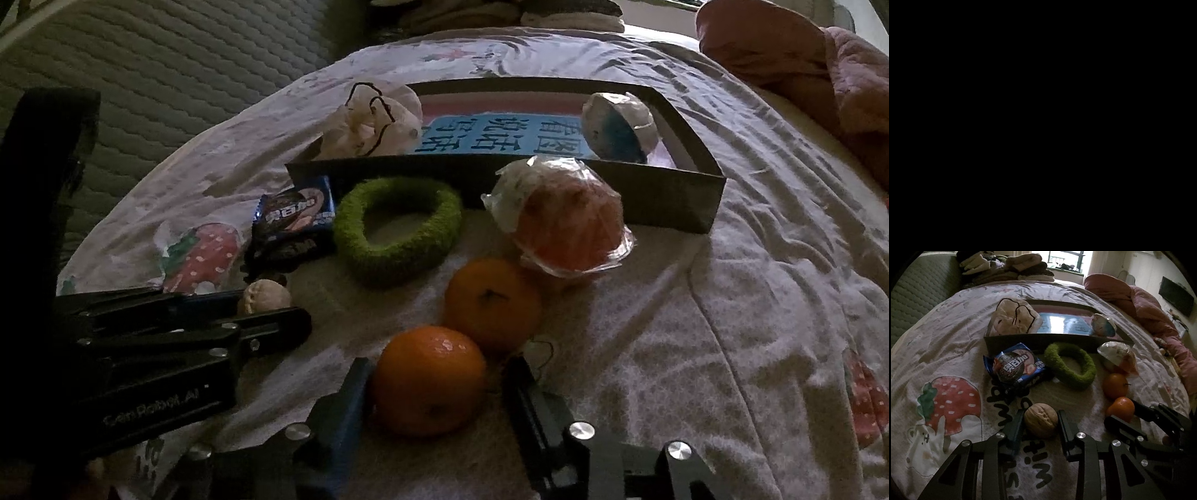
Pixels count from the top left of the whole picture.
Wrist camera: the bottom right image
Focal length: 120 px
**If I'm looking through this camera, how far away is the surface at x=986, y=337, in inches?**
5.7 in

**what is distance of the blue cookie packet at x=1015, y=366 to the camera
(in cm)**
12.7 cm

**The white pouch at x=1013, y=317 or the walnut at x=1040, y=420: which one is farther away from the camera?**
the white pouch

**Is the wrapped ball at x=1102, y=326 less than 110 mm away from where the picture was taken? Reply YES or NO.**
NO

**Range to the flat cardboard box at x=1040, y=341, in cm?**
16.4 cm

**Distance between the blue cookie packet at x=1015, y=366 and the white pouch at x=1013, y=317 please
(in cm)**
11.4 cm

